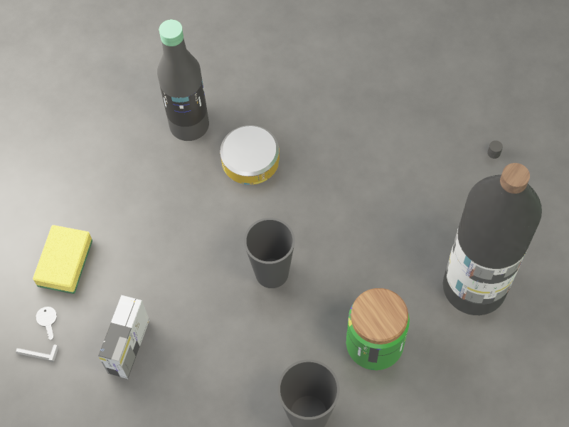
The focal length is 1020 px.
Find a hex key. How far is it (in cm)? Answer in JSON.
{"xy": [39, 354], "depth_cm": 135.5}
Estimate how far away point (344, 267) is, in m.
1.412
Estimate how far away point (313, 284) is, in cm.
140.1
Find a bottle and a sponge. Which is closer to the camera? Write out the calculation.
Bottle: at (491, 240), depth ~ 117.5 cm
Sponge: at (62, 259), depth ~ 139.7 cm
Compare the depths: 117.5 < 139.7
Closer to the camera: bottle
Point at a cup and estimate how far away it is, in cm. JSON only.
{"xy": [269, 248], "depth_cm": 139.1}
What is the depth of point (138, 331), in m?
1.338
